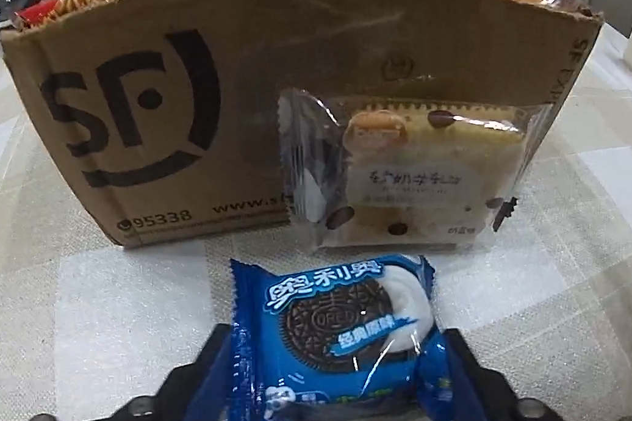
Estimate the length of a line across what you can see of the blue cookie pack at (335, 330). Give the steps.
Real size ~ 5.9 cm
Edges: (333, 265), (339, 419)
Size in pixels = sqrt((339 - 333)**2 + (419 - 265)**2) = 154 px
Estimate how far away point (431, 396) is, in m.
0.12
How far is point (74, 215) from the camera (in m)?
0.19
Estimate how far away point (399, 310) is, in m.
0.14
